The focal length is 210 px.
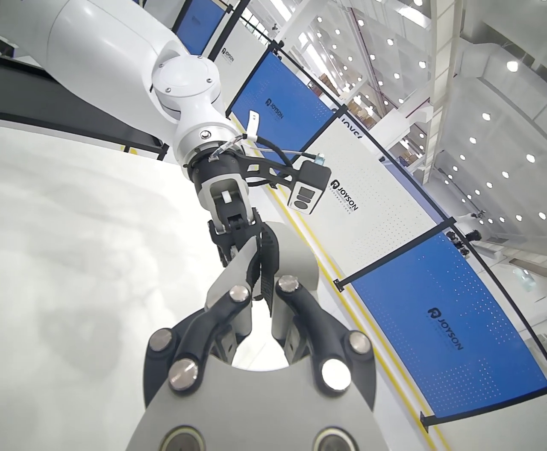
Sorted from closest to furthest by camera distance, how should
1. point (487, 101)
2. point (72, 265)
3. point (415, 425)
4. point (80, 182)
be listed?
point (72, 265) → point (80, 182) → point (415, 425) → point (487, 101)

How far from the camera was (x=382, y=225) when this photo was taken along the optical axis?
134.2 centimetres

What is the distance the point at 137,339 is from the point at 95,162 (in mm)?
330

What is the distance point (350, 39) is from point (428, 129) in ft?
8.067

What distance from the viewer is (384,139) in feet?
11.494

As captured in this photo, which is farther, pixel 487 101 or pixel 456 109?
pixel 456 109

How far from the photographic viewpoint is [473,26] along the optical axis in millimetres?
2291

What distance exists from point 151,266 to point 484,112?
4696mm

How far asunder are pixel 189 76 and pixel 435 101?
442.1 cm

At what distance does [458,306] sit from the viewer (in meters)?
1.096

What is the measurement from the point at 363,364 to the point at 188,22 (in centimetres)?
274.0

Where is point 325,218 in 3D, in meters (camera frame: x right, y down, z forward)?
(0.409, 0.031, 1.558)

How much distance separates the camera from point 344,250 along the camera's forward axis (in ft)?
4.867

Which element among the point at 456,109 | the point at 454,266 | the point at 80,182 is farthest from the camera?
the point at 456,109

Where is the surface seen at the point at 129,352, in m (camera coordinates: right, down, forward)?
(-0.178, 0.175, 0.254)

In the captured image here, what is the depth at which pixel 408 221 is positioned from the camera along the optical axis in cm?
125.4

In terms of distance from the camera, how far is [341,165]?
150.0cm

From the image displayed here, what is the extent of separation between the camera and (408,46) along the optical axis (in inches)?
125.34

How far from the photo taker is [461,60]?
8.972ft

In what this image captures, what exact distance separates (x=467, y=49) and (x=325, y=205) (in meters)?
3.242

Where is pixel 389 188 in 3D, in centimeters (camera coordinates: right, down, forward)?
(75.9, -16.8, 132.1)

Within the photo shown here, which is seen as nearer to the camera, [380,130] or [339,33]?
[380,130]

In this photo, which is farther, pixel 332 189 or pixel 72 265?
pixel 332 189
